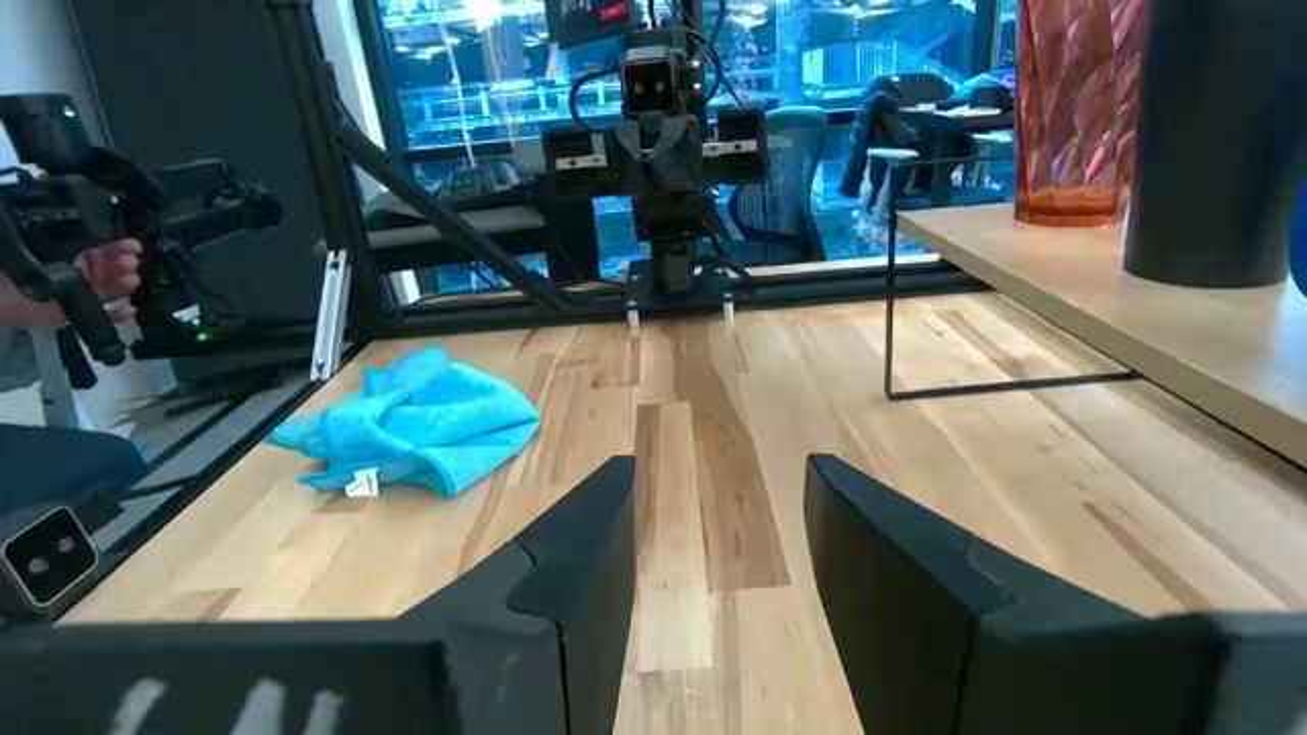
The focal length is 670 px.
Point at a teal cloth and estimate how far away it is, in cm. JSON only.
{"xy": [438, 421], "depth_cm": 48.8}
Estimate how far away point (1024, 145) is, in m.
0.412
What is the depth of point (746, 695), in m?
0.288
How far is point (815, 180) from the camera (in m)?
3.244
